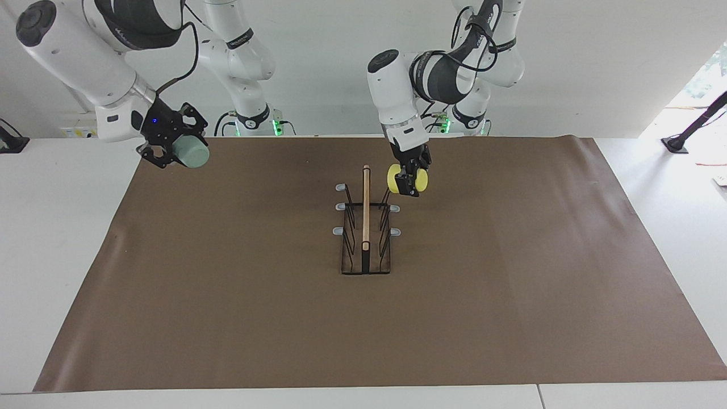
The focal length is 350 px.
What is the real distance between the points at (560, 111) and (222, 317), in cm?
204.5
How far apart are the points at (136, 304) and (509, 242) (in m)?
1.01
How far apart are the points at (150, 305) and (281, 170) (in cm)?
53.0
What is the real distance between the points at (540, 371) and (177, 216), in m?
1.05
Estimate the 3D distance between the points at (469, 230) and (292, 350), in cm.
58.8
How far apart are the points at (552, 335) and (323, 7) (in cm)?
145.9
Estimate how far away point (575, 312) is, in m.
0.89
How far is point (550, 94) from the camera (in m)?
1.90
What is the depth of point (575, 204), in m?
1.09
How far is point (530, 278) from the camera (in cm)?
94.1
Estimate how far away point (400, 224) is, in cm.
104.0
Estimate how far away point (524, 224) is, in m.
1.04
